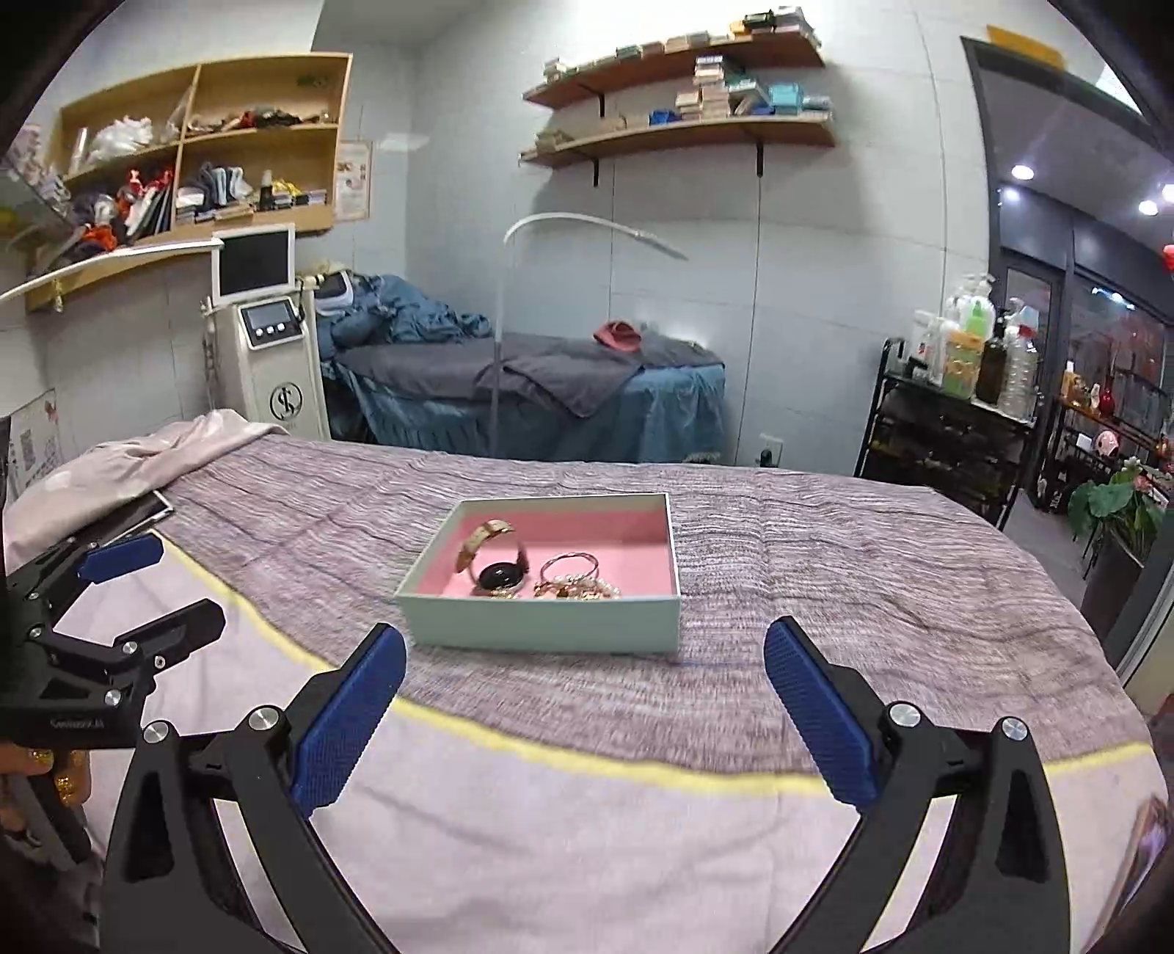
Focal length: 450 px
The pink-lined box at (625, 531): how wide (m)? approximately 0.218 m
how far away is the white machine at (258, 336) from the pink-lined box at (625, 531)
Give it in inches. approximately 57.6 in
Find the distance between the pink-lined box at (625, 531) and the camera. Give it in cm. approximately 41.8 cm
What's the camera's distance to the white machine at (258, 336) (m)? approximately 1.146 m
